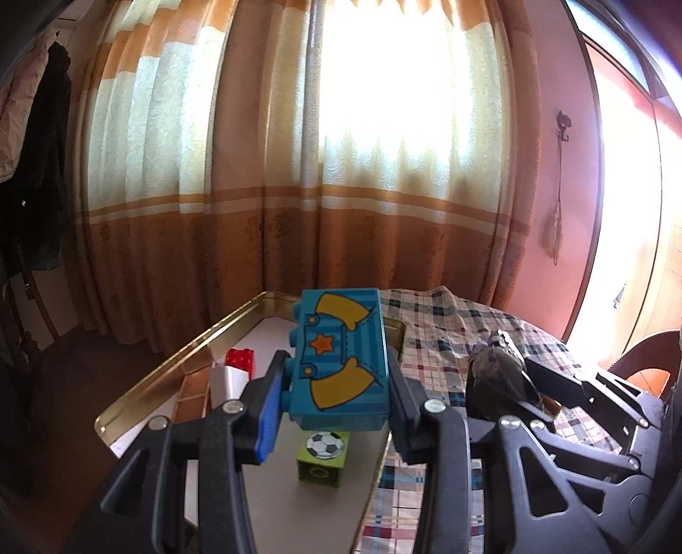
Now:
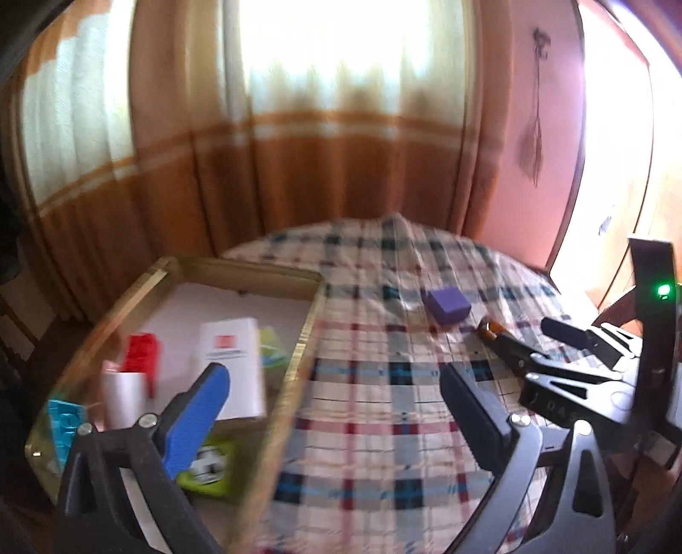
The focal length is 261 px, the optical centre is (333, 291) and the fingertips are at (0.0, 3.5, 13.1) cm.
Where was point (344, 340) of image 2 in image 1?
[413, 375]
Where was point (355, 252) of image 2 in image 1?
[413, 314]
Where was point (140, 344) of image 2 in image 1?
[240, 356]
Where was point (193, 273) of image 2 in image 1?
[280, 309]
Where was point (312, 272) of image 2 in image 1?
[397, 322]
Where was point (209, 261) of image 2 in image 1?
[294, 301]
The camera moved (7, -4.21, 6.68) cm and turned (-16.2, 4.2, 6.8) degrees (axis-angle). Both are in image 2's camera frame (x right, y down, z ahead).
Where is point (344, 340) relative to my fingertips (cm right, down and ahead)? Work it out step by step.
In image 1: (413, 375)
Lens distortion: too large to triangulate
Depth ≈ 24.7 cm
Right of the camera = (x - centre x) · depth / focal length = (344 - 333) · 24.7 / 261 = 1.0 cm
Down from the camera = (y - centre y) · depth / focal length = (340 - 291) · 24.7 / 261 = 4.6 cm
Offset = (right, down, depth) - fingertips = (1.0, 4.6, 24.7) - (0.0, 3.5, 13.1) = (1.0, 1.1, 11.6) cm
Would the fingertips close on that exact spot? no
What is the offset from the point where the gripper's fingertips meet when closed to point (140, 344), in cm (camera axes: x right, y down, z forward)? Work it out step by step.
In image 1: (240, 356)
Lens distortion: too large to triangulate
Depth ≈ 19.0 cm
Right of the camera ≈ -17.9 cm
Down from the camera ≈ 4.9 cm
Offset = (right, down, depth) - fingertips = (-17.9, 4.9, 19.0) - (0.0, 3.5, 13.1) = (-17.9, 1.4, 5.9) cm
Would the fingertips close on that exact spot? no
